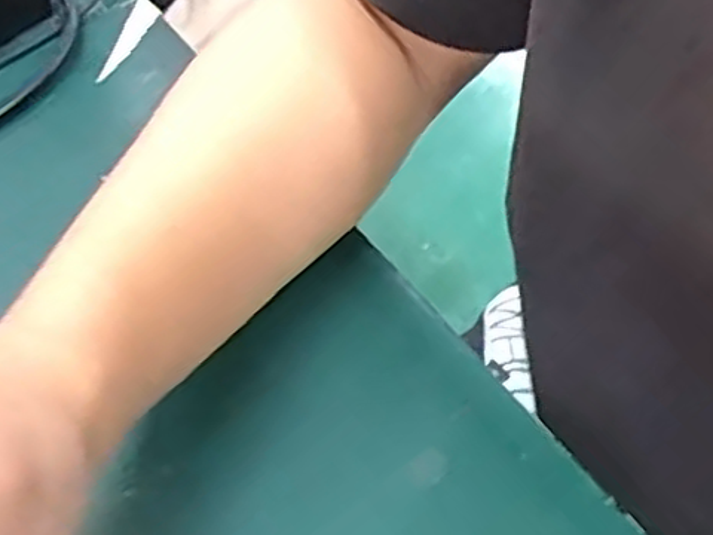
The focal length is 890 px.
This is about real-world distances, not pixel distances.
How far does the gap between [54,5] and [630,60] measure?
30.0 centimetres

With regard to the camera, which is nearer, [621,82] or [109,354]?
[109,354]

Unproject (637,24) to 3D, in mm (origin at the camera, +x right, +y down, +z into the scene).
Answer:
(83, -71, 263)

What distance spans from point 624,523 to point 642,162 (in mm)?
116

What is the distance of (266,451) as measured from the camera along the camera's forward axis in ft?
0.97

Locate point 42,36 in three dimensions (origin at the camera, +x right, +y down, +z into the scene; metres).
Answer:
(-0.152, -0.112, 0.432)

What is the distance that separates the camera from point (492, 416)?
12.32 inches

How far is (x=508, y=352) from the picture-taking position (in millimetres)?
477

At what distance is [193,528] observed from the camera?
0.924 feet

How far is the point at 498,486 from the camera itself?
29.9 cm

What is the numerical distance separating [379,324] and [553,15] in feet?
0.41

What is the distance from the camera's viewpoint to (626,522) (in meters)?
0.29

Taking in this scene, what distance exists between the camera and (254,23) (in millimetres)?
330

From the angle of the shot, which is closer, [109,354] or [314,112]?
[109,354]

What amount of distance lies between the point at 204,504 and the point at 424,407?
82mm

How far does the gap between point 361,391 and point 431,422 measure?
0.087 feet

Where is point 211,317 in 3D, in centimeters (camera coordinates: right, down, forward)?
(-4.5, 1.5, 27.5)

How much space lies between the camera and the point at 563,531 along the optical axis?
29.1 centimetres

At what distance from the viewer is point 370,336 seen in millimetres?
326

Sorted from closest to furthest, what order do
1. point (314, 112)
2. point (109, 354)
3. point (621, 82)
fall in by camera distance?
point (109, 354) < point (621, 82) < point (314, 112)

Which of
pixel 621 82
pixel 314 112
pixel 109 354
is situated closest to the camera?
pixel 109 354

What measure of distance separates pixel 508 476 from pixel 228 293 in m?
0.11
